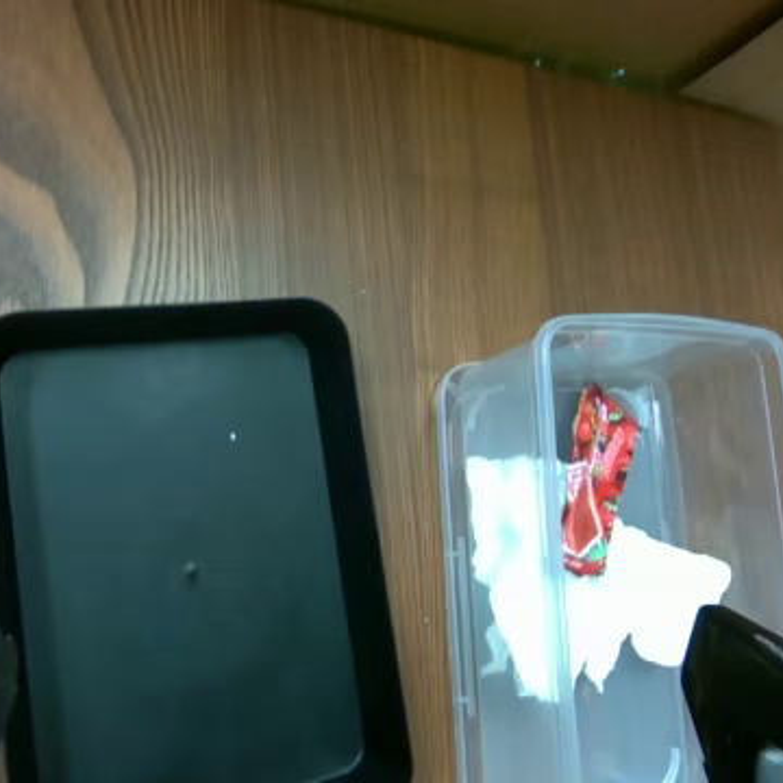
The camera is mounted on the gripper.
(1) The distance from the gripper fingertips to the black tray at (181, 523) is what? Tell me briefly.
Solution: I estimate 29.5cm.
